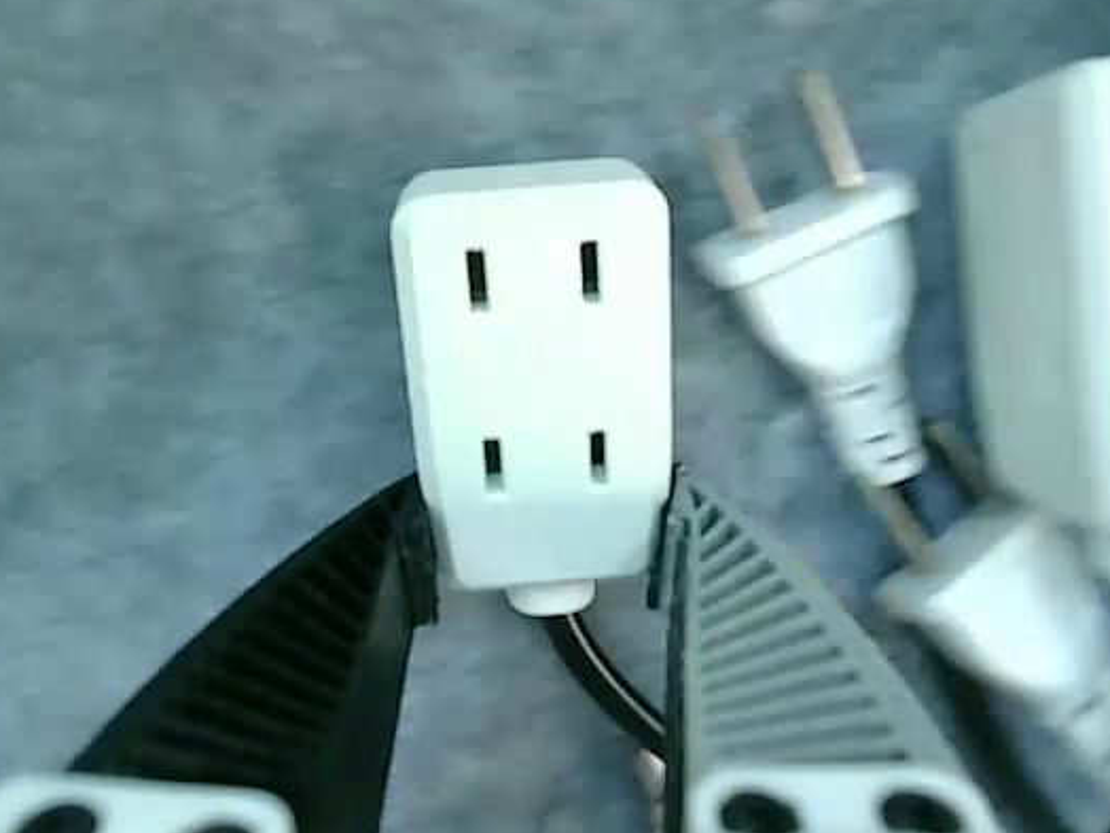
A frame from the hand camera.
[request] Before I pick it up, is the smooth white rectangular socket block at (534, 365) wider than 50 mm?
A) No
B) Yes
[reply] A
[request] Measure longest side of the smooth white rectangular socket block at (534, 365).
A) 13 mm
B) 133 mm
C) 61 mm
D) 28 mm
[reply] C
